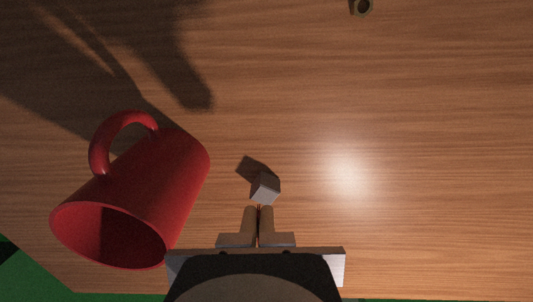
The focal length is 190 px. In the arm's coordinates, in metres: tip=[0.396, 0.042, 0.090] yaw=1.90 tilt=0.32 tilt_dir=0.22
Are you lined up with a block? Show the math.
Block: pixel (264, 189)
Where the gripper would land: (263, 164)
Error right in the picture: about 0.002 m
Error up in the picture: about -0.013 m
Picture right, in the arm's axes = (cos(yaw), sin(yaw)) = (cos(1.90), sin(1.90)) = (-0.323, 0.946)
Picture up, in the arm's axes = (-sin(yaw), cos(yaw)) = (-0.946, -0.323)
Move = error right * picture right + error up * picture up = 0.002 * (-0.323, 0.946) + (-0.013) * (-0.946, -0.323) = (0.012, 0.006) m
New position = tip + move = (0.396, 0.042) + (0.012, 0.006) = (0.408, 0.048) m
Length of the move = sqrt(0.012^2 + 0.006^2) = 0.013 m
Lined up (within 0.02 m)? 0.013 < 0.02, so yes
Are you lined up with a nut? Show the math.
Nut: pixel (365, 12)
Where the gripper would land: (263, 164)
Error right in the picture: about 0.076 m
Error up in the picture: about 0.137 m
Picture right, in the arm's axes = (cos(yaw), sin(yaw)) = (cos(1.90), sin(1.90)) = (-0.323, 0.946)
Picture up, in the arm's axes = (-sin(yaw), cos(yaw)) = (-0.946, -0.323)
Move = error right * picture right + error up * picture up = 0.076 * (-0.323, 0.946) + 0.137 * (-0.946, -0.323) = (-0.154, 0.028) m
New position = tip + move = (0.396, 0.042) + (-0.154, 0.028) = (0.242, 0.070) m
Length of the move = sqrt((-0.154)^2 + 0.028^2) = 0.157 m
Lined up (within 0.02 m)? 0.157 >= 0.02, so no
